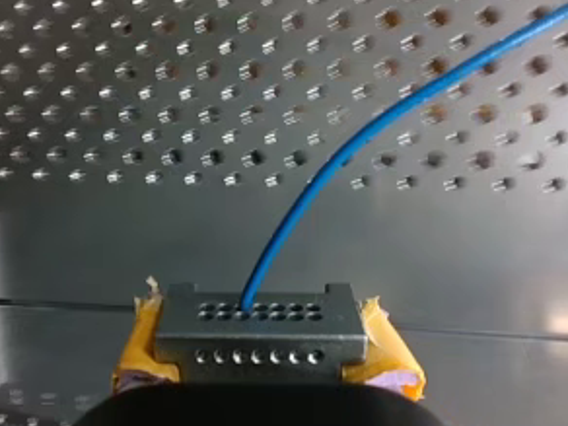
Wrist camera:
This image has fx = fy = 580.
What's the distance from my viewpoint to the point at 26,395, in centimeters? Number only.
31.5
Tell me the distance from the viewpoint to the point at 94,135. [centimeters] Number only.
28.3
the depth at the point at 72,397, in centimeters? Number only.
31.1
